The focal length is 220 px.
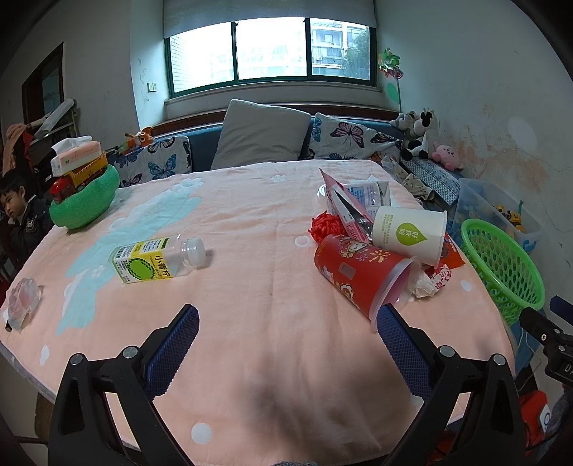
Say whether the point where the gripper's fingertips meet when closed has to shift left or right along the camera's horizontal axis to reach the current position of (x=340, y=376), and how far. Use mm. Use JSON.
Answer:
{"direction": "right", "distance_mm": 55}

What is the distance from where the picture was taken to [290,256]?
1.070 feet

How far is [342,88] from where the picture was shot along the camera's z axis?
161.2cm

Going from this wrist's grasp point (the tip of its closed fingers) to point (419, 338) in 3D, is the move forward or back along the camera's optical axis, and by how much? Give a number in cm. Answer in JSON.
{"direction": "back", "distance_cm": 5.8}

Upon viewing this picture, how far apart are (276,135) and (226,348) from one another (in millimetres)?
1181

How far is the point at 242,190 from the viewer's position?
1.678ft

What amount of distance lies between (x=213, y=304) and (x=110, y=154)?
165.8 cm

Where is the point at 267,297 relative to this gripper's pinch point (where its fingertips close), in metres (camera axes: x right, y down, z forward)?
(-0.023, 0.032, 0.139)

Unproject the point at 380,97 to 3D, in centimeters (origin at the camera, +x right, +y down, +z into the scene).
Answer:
(92.1, -142.3, 165.0)

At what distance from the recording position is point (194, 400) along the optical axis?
0.165m

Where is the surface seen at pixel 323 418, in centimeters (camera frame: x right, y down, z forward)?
(3.5, 16.0, 15.3)

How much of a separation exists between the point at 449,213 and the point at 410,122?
28.03 inches

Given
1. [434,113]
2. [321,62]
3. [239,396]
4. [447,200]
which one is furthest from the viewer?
[321,62]

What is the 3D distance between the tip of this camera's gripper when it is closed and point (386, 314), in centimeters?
6.0

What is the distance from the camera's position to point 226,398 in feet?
0.559

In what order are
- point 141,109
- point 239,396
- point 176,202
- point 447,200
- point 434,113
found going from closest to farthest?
1. point 239,396
2. point 176,202
3. point 447,200
4. point 434,113
5. point 141,109

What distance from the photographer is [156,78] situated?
126.7 centimetres

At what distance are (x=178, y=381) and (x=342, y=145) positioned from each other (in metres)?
1.305

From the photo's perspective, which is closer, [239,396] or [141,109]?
[239,396]

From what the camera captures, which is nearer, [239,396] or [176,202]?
[239,396]

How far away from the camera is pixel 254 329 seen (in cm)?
23.4

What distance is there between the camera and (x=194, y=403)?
163 mm

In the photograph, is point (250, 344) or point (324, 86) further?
point (324, 86)

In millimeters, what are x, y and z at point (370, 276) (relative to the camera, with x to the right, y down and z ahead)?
(83, 32, 204)

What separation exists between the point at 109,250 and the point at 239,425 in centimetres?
42.1

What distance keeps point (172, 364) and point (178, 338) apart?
13mm

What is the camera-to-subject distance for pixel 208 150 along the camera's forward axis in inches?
48.73
